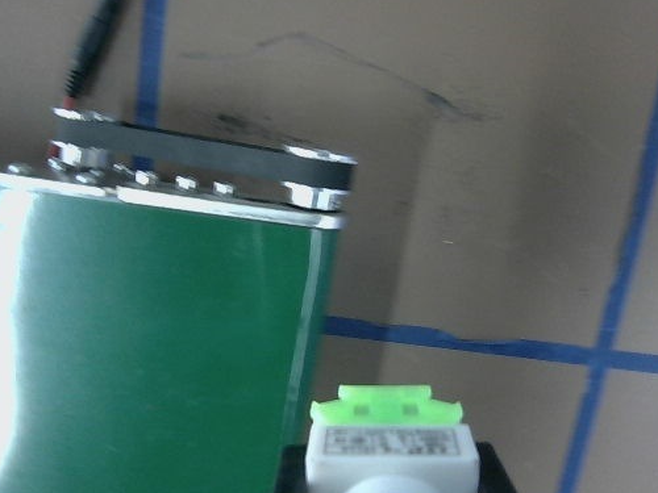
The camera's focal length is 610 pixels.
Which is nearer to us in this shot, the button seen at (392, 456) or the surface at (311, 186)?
the button seen at (392, 456)
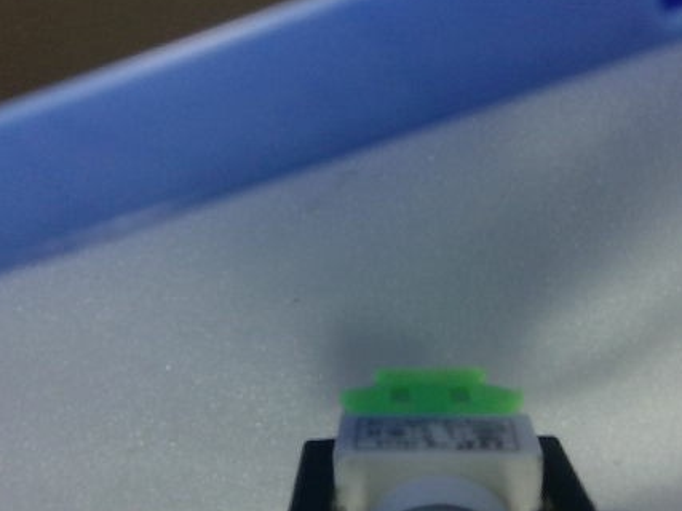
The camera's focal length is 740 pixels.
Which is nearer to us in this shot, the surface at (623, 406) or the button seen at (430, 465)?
the button seen at (430, 465)
